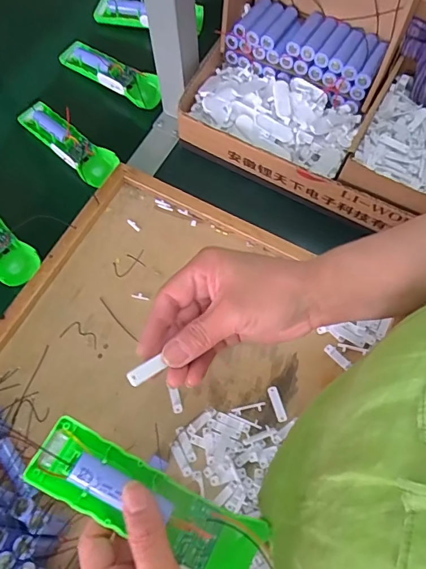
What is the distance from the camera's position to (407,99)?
21.99 inches

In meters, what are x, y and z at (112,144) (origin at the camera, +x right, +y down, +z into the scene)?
(-0.237, -0.330, 1.066)

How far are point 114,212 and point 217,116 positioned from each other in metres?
0.177

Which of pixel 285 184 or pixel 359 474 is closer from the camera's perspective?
pixel 359 474

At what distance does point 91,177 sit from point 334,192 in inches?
12.13

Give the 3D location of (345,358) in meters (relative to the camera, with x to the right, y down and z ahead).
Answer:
(0.149, 0.083, 0.508)

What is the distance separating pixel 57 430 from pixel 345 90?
1.579 ft

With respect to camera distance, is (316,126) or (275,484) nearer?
(275,484)

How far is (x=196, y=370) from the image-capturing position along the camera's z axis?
0.998ft

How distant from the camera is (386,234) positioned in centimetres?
31.9

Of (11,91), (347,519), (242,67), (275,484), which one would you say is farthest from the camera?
(11,91)

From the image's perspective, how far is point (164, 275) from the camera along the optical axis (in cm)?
54.7

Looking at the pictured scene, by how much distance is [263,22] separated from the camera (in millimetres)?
596

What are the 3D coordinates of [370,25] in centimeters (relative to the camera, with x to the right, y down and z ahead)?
(18.7, -30.8, 53.7)

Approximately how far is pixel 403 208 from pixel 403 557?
0.386 meters

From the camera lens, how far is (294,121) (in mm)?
539

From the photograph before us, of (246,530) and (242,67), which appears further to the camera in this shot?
(242,67)

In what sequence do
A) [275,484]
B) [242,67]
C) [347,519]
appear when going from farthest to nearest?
[242,67]
[275,484]
[347,519]

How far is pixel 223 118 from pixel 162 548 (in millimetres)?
465

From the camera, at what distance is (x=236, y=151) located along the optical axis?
547 mm

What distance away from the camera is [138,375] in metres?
0.286

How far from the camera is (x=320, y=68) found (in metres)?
0.536

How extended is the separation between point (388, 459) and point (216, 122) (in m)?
0.451
